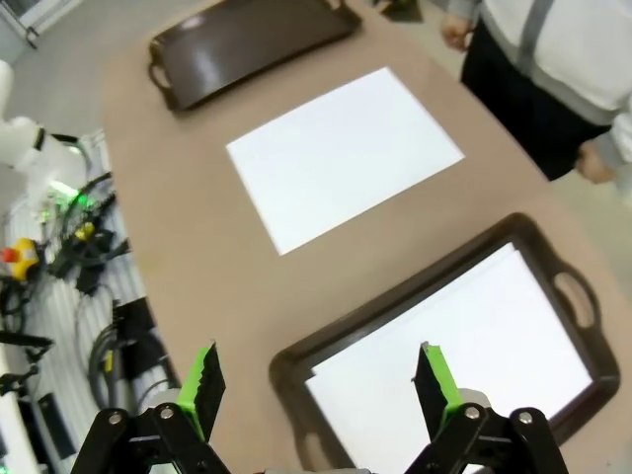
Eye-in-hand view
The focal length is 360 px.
The range from the camera to the sheet at x=346, y=153 is 50.2 centimetres.
As for the spot at x=529, y=49 and the spot at x=140, y=305, the farther away is the spot at x=140, y=305.
Measured from the camera, the farther of the spot at x=610, y=342 and the spot at x=547, y=99 is the spot at x=547, y=99.
